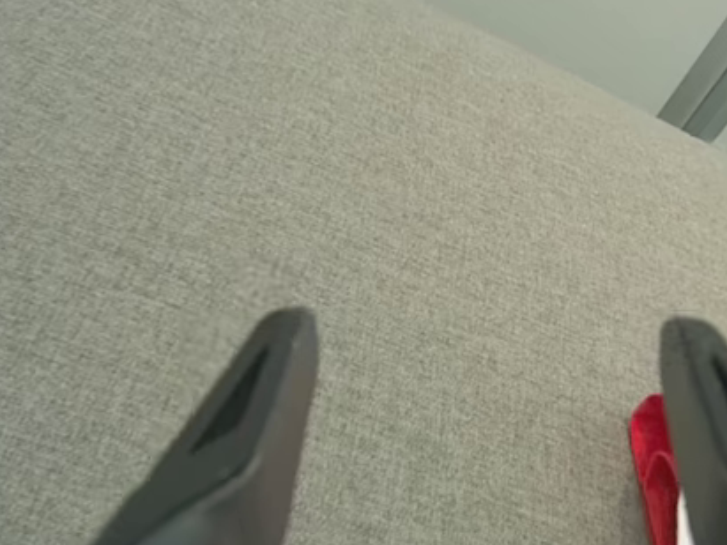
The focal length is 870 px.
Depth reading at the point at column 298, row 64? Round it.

I'd estimate 32 centimetres.

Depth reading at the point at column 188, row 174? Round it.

I'd estimate 26 centimetres.

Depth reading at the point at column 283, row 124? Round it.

I'd estimate 29 centimetres.

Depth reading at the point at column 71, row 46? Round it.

I'd estimate 28 centimetres.

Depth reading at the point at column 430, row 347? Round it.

I'd estimate 24 centimetres.

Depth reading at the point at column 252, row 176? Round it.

I'd estimate 27 centimetres.

